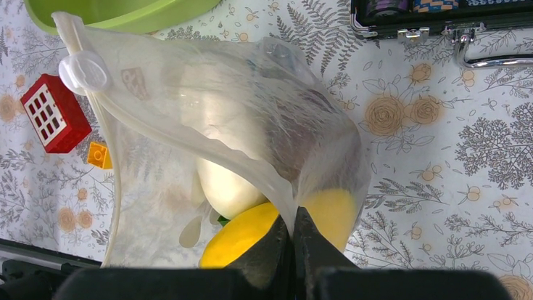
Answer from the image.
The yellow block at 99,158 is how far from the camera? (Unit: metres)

Looks like 0.436 metres.

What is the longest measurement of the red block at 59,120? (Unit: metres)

Best guess, 0.106 metres.

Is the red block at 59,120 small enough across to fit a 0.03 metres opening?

no

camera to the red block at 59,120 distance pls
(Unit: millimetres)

About 440 millimetres.

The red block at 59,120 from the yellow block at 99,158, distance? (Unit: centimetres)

~8.1 centimetres

